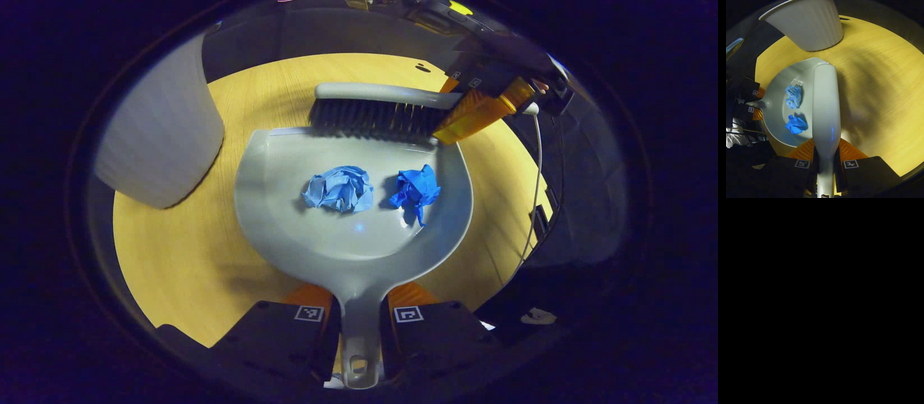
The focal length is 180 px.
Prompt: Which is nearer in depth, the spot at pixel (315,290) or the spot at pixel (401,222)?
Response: spot at pixel (315,290)

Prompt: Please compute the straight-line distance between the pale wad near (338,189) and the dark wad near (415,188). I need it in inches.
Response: 2.6

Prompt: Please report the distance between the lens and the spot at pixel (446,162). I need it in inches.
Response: 6.4

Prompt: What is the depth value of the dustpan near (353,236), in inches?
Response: 5.9

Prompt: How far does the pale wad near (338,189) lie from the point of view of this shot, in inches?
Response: 5.9

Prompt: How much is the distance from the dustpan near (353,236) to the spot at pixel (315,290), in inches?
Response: 2.4

